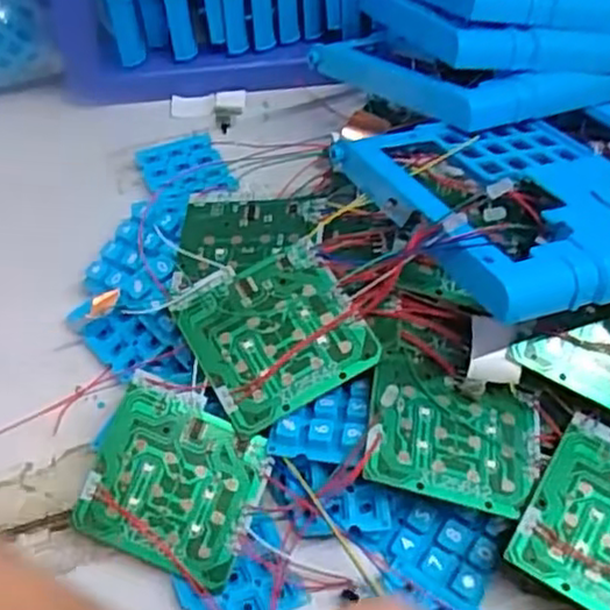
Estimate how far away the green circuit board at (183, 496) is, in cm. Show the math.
Endpoints: (100, 435), (256, 506)
True span ≈ 7.5 cm
Span in the image = √((256 - 100)² + (506 - 435)²) = 171 px
Focal length ≈ 770 px
Distance = focal length × true span / span in the image = 770 × 7.5 / 171 = 33.8 cm
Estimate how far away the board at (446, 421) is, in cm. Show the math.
Endpoints: (370, 402), (541, 454)
True span ≈ 7.4 cm
Span in the image = √((541 - 370)² + (454 - 402)²) = 179 px
Distance = focal length × true span / span in the image = 770 × 7.4 / 179 = 31.8 cm
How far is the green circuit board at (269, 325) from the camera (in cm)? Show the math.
Endpoints: (205, 376), (345, 295)
True span ≈ 7.3 cm
Span in the image = √((345 - 205)² + (376 - 295)²) = 162 px
Distance = focal length × true span / span in the image = 770 × 7.3 / 162 = 34.7 cm
